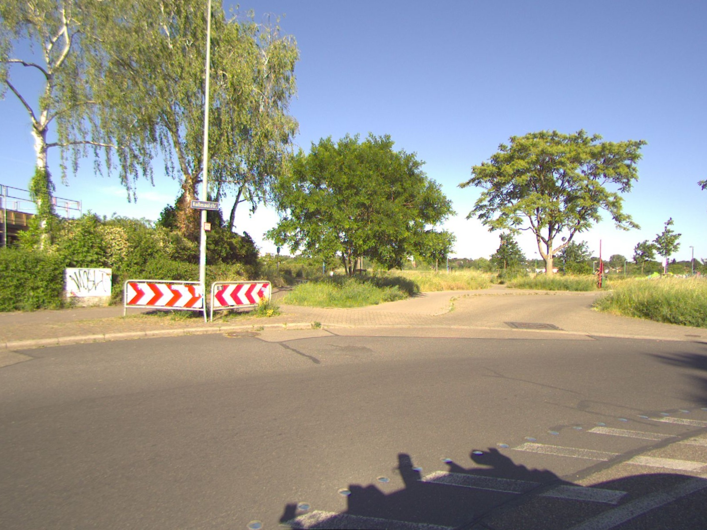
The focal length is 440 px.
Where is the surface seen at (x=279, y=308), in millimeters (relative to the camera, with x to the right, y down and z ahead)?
(-2096, 1187, 12280)

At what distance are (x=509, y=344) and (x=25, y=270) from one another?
1203 centimetres

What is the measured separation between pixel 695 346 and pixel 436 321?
5364 millimetres

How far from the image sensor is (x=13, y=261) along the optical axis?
11.0 metres

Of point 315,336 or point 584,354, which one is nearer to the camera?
point 584,354

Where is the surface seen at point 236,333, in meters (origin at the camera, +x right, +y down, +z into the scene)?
(-2.40, 1.34, 8.77)

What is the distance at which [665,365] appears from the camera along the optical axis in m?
6.94

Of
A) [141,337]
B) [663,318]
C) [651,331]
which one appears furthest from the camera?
[663,318]

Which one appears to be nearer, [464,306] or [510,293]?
[464,306]

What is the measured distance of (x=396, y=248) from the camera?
57.4 ft

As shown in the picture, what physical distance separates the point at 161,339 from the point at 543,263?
110ft

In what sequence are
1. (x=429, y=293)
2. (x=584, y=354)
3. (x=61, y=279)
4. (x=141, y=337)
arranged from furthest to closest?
(x=429, y=293) → (x=61, y=279) → (x=141, y=337) → (x=584, y=354)

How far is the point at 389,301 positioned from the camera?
15928 mm

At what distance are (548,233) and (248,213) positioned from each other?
86.8 ft

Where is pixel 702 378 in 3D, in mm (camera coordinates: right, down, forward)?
(4843, 1521, 6227)

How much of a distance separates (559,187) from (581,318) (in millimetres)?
23488

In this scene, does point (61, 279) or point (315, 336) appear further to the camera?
point (61, 279)

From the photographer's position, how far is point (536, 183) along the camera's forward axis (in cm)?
3413

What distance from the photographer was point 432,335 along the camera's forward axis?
355 inches

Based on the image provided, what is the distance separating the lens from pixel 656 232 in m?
35.2

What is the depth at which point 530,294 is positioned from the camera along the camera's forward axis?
81.7 ft

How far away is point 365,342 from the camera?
8005mm

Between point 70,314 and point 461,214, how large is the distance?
1215 inches
